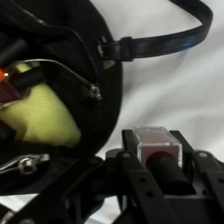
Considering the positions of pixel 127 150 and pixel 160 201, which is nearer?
pixel 160 201

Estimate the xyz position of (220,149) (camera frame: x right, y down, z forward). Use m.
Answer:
(0.146, 0.051, 0.309)

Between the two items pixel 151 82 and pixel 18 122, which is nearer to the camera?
pixel 18 122

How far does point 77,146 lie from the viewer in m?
0.254

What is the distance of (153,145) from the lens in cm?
13.7

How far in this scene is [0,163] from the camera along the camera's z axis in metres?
0.186

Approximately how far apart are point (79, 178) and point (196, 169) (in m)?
0.059

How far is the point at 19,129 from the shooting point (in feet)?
0.824

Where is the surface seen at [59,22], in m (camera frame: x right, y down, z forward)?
(-0.046, -0.077, 0.198)

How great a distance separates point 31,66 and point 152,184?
7.50 inches

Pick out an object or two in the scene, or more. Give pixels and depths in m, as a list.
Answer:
- black cap (166, 169): 0.120 m
- strap (165, 46): 0.170 m
- bag (99, 121): 0.231 m
- purple bottle (5, 93): 0.230 m

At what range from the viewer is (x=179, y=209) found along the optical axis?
0.291ft

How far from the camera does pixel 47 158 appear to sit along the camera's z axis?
0.195 m

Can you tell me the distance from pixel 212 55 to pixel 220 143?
0.387 feet

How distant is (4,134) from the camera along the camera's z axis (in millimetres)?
233

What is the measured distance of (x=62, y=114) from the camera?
9.92 inches

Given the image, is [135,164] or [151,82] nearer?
[135,164]

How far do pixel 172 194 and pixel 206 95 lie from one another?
0.670 feet
